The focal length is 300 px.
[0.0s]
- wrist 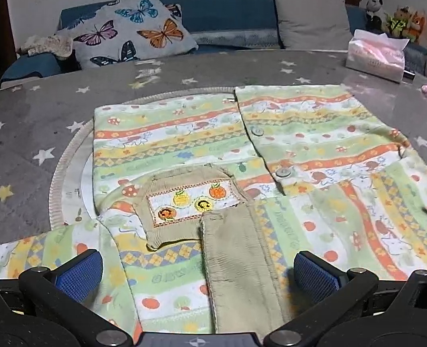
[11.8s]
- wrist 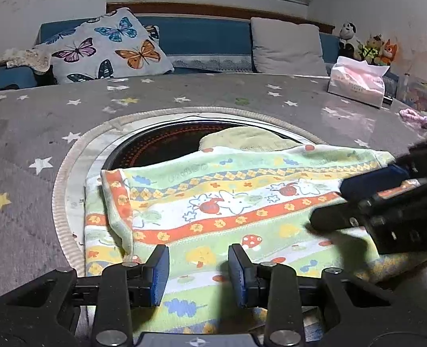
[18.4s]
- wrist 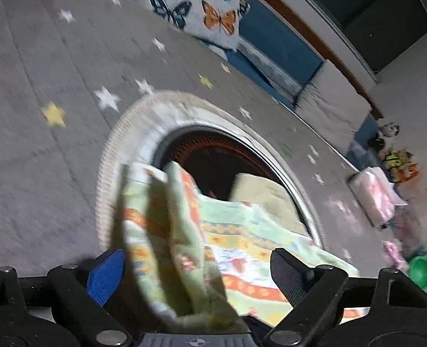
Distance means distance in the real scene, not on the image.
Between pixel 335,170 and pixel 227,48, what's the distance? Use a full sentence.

The vector from pixel 335,170 to pixel 227,48 has a length of 109.2 centimeters.

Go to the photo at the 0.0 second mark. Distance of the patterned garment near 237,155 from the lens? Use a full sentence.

Along the camera's viewing axis, the patterned garment near 237,155 is 27.3 centimeters out.

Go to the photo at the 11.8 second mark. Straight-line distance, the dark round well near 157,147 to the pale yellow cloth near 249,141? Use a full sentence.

The segment joining the dark round well near 157,147 and the pale yellow cloth near 249,141 has a length of 9.8 centimeters.

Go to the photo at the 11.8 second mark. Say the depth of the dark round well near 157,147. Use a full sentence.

Measured from the camera, the dark round well near 157,147 is 31.0 centimeters away.

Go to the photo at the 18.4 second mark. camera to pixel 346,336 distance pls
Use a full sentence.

Pixel 346,336 sits 5.7 centimeters from the camera.

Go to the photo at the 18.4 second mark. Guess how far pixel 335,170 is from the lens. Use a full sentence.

Seen from the camera, pixel 335,170 lies at a depth of 60.9 centimeters.

